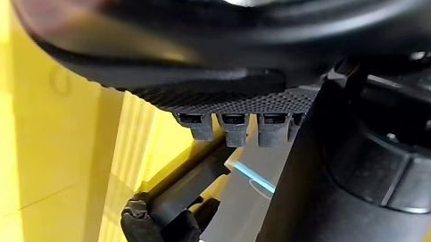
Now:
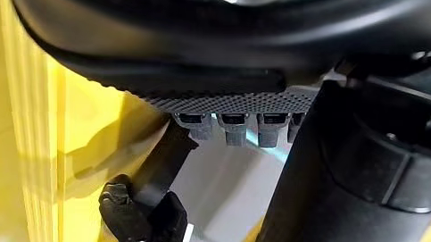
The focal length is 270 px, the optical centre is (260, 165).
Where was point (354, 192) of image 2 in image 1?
on the gripper
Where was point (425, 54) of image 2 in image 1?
on the gripper
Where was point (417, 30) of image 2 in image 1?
on the gripper
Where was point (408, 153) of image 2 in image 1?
on the gripper
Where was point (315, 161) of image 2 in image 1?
on the gripper
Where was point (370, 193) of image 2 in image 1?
on the gripper
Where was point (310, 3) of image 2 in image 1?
on the gripper
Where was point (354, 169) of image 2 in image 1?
on the gripper
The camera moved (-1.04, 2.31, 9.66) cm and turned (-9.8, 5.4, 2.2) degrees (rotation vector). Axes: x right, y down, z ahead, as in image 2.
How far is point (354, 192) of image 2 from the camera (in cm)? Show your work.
Same point in image 1: it moves with the camera, so can't triangulate
Estimated depth ≈ 6.3 cm
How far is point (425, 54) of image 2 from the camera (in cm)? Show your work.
Same point in image 1: it moves with the camera, so can't triangulate
Estimated depth ≈ 5.5 cm
